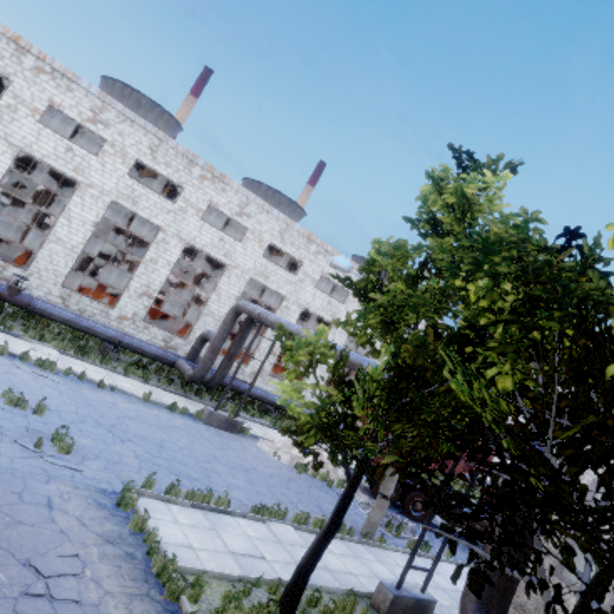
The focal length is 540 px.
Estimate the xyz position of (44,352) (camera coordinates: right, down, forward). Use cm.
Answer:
(-1001, 172, 2226)

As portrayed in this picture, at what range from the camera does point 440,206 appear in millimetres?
10978

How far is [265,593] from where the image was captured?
37.6 ft

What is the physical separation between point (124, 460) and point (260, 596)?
5.72 metres

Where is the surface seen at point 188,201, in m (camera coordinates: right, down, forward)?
(-6.52, -6.01, 31.21)

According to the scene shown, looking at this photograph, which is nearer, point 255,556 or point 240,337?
point 255,556

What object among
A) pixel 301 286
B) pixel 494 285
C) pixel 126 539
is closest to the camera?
pixel 494 285

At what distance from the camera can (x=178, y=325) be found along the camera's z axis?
116 ft

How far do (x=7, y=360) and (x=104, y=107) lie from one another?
1497 centimetres

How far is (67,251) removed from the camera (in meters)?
28.8

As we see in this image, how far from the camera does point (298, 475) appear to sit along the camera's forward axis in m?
22.2

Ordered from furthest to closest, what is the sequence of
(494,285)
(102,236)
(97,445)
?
(102,236)
(97,445)
(494,285)

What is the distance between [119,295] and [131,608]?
77.1 ft

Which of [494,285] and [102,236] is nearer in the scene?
[494,285]

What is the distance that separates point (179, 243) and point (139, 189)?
11.7 ft

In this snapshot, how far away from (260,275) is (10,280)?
43.0 ft

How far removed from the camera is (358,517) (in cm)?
2029

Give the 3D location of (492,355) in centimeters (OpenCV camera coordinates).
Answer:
(208, 54, 574)

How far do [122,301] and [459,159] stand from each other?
2414 centimetres

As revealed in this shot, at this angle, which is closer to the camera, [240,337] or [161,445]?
[161,445]

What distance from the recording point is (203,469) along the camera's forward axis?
685 inches

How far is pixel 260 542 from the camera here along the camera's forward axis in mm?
13858

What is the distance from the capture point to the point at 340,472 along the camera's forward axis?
24.1 m
